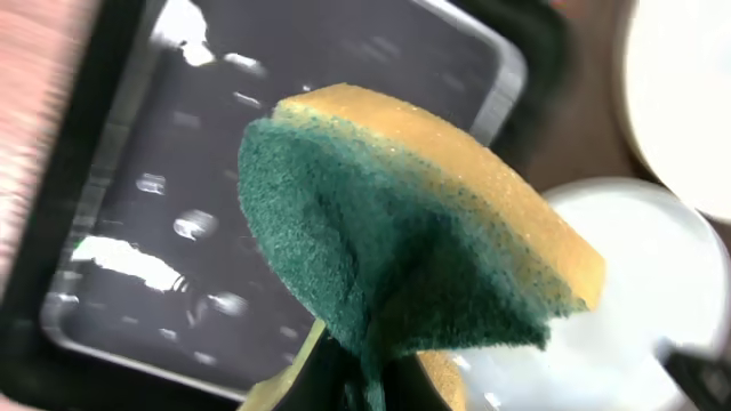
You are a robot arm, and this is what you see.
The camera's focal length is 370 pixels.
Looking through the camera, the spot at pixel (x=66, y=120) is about 6.9 in away.
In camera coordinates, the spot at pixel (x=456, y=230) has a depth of 3.0 in.
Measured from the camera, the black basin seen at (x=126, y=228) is 7.7 in away.
